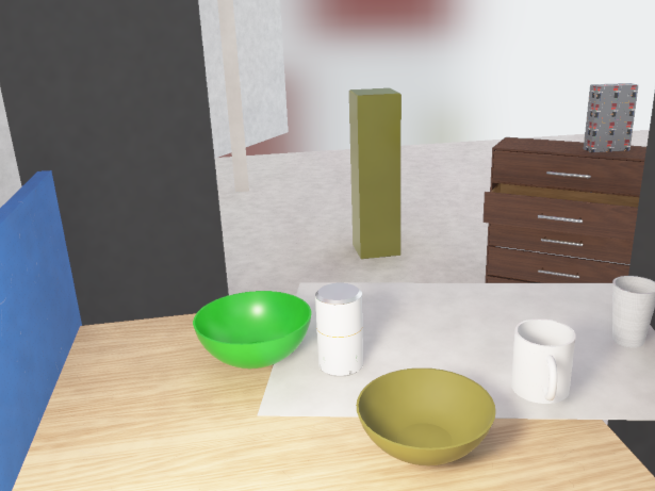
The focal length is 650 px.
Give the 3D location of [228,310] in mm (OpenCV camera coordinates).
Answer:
(-158, 104, 1048)

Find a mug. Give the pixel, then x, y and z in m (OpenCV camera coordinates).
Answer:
[542,360], at (0.279, 0.149, 0.830)

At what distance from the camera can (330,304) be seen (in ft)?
2.929

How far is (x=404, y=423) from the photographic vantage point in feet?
2.687

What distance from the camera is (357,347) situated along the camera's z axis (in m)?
0.926

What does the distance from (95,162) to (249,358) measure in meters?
1.476

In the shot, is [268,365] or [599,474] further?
[268,365]

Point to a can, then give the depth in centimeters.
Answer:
[340,329], 90.4 centimeters

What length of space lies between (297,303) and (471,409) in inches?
13.43

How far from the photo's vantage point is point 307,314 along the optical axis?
1.000 meters

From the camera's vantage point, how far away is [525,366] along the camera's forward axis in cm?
84.8

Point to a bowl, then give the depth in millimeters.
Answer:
(425, 414), 829 millimeters

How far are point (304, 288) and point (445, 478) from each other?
0.560 meters

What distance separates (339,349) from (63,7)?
1.600 metres

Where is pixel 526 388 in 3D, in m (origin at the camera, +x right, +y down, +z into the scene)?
(0.266, 0.191, 0.856)

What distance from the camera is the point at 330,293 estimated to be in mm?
914

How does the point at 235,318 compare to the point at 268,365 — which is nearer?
the point at 268,365

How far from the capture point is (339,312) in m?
0.895

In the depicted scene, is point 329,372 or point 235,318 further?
point 235,318

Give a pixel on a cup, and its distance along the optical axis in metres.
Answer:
[633,309], 0.945 metres

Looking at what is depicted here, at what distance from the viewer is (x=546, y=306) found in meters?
1.115
